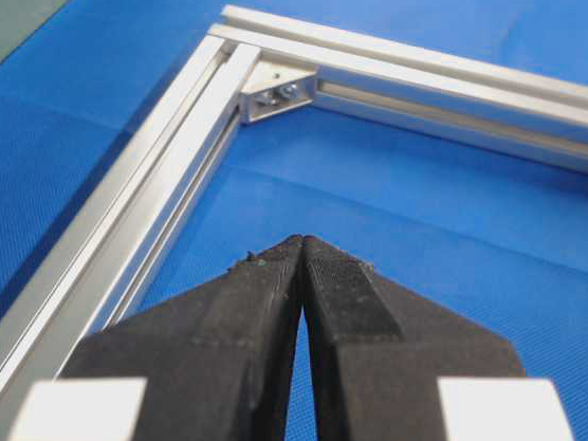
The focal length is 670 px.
Question: What's the range from the camera to the spot at (180, 143), in millimetres?
Answer: About 297 mm.

Question: Who is nearer to the camera, the spot at (501, 361) or the spot at (367, 251)?
Answer: The spot at (501, 361).

Question: The spot at (363, 141) vs the spot at (461, 255): is the first one farther from the camera?
Answer: Yes.

Question: I want to know how far the spot at (546, 275) is from the camera. Use millimetres.
Answer: About 279 mm.

Question: From the camera, how far is the spot at (261, 231), in millimetres?
Answer: About 290 mm.

